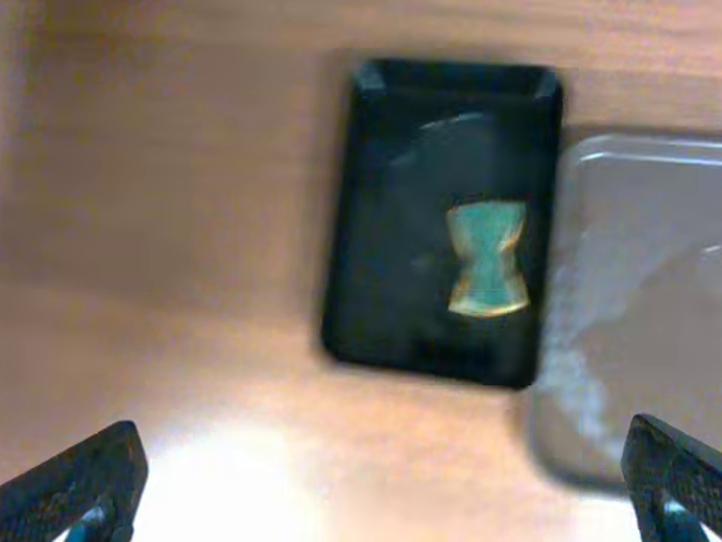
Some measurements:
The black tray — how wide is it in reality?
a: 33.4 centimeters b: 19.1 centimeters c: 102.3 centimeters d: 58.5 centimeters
b
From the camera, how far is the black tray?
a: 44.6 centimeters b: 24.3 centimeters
a
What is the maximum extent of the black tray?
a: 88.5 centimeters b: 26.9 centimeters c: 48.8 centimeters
b
